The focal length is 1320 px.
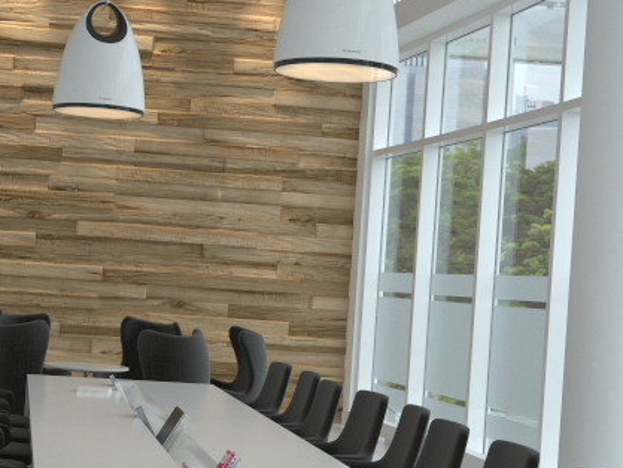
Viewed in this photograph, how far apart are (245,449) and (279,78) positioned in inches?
370

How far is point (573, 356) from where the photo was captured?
860 centimetres

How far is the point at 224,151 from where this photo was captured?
15.4 meters

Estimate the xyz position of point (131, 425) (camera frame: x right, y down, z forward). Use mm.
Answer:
(-1007, 1076, 7338)

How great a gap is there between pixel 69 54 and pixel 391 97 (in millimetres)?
4620

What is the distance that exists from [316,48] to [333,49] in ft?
0.37

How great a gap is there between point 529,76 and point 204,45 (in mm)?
4742

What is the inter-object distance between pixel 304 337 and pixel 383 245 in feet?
4.68

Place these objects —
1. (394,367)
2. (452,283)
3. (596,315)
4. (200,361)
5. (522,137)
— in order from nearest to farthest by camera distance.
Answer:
(596,315), (200,361), (522,137), (452,283), (394,367)

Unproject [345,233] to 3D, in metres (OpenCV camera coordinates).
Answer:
(0.38, -0.01, 15.68)

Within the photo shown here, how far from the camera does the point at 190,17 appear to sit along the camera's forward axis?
15411mm

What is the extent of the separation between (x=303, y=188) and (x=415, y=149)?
174cm

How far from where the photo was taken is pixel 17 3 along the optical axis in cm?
1507

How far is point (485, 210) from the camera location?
12452mm

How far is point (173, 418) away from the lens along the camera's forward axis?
296 inches

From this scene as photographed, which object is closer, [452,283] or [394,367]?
[452,283]

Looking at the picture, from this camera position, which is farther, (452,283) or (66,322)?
(66,322)

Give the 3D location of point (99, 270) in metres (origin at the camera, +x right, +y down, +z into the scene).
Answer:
(-2.46, 0.42, 15.14)

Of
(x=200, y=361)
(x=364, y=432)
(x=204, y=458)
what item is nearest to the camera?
(x=204, y=458)

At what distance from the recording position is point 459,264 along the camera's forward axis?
1327cm

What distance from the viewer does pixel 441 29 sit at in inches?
541

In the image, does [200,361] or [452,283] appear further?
[452,283]

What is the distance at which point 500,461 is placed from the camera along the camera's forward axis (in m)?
5.77
